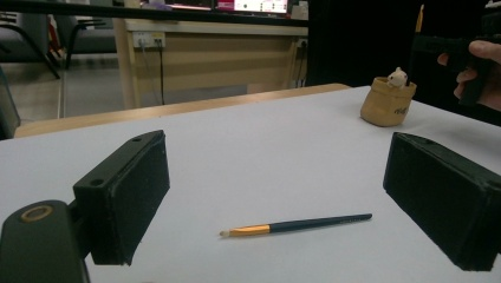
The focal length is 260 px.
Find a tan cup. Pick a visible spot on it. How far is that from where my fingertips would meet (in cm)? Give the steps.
Where the fingertips would meet: pixel (273, 145), depth ≈ 11.2 cm
Tan cup: pixel (386, 103), depth ≈ 45.6 cm
Forward = object depth - fingertip depth = 45.6 - 11.2 = 34.4 cm
Right of the fingertips ≈ 23.4 cm
Down from the fingertips ≈ -7.0 cm
Straight-line distance = √(forward² + right² + down²) = √(34.4² + 23.4² + (-7.0)²) = 42.2 cm
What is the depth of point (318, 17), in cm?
151.4
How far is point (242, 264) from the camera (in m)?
0.20
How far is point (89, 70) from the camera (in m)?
3.09
